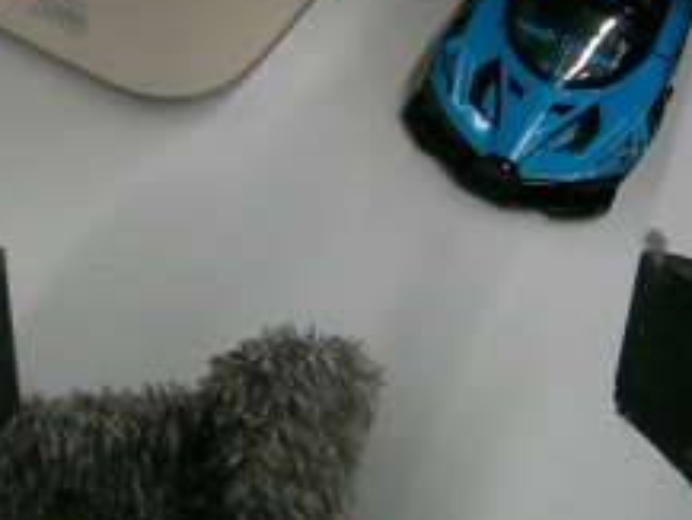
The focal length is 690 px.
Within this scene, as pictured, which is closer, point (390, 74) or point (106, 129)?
point (106, 129)

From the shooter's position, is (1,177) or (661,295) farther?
(1,177)

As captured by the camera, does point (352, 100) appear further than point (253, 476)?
Yes

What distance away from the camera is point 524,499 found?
176mm

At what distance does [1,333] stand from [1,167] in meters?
0.12

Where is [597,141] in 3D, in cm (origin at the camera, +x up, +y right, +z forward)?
(3.4, 7.1, 20.6)

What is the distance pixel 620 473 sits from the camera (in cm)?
18.4

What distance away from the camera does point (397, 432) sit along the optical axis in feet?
0.58

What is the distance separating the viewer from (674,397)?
9.2 cm

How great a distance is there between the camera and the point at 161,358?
175mm

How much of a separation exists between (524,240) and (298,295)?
0.229ft

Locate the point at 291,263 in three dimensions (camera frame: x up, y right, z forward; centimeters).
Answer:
(-0.1, -1.6, 19.3)

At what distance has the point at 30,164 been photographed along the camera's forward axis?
0.633ft

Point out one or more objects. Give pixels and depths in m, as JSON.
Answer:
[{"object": "car", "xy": [578, 27], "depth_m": 0.218}, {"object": "cloth", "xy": [186, 486], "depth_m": 0.126}]

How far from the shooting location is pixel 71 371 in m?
0.17

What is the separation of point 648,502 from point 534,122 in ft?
0.34

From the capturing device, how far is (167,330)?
178 millimetres

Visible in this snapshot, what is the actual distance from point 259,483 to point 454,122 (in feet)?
0.43
